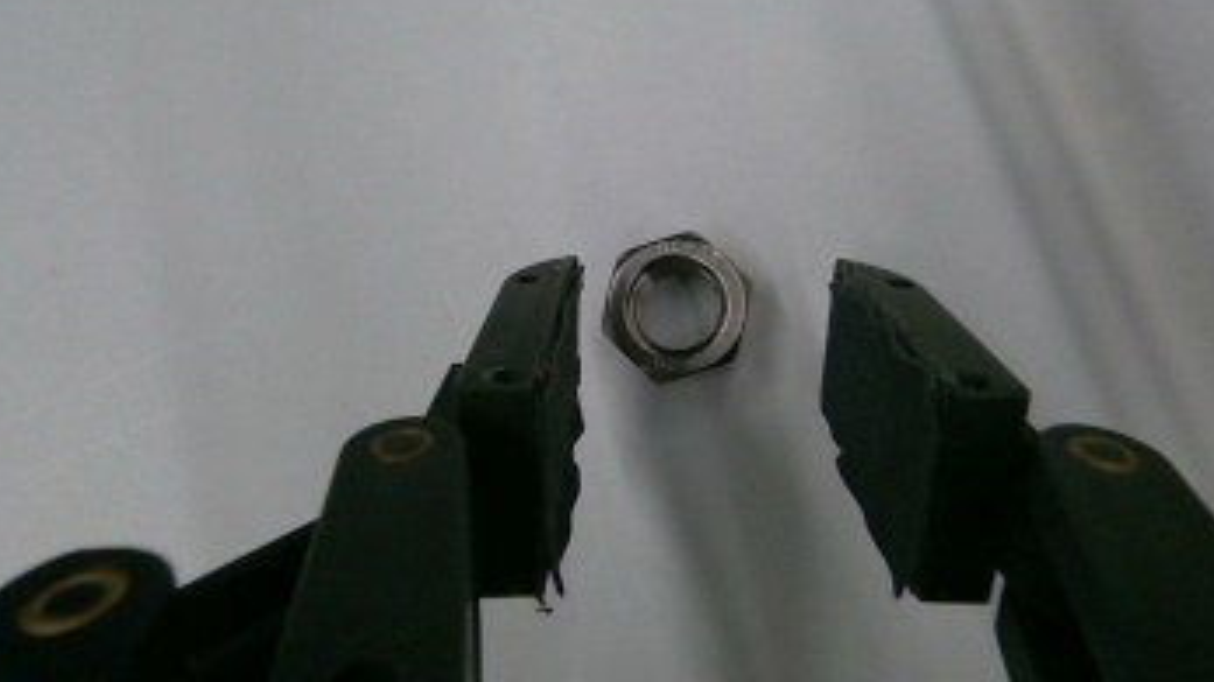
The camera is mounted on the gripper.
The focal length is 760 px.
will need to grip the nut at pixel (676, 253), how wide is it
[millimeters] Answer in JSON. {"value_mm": 22}
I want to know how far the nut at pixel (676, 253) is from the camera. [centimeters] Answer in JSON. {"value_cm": 12.1}
